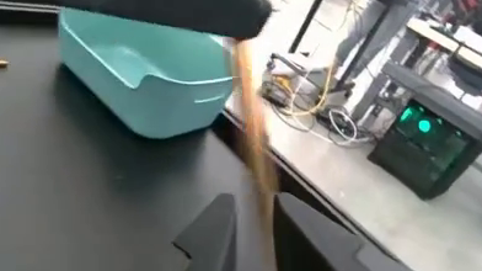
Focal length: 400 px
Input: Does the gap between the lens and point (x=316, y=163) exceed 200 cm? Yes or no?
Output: yes
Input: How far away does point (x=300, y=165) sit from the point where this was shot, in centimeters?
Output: approx. 227.8 cm
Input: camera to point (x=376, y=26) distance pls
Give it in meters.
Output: approx. 2.975 m
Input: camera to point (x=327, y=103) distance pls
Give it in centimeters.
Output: approx. 306.1 cm
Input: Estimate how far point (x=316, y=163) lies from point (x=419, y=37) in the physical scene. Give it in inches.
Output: approx. 45.4 in
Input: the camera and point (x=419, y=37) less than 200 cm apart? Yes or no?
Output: no
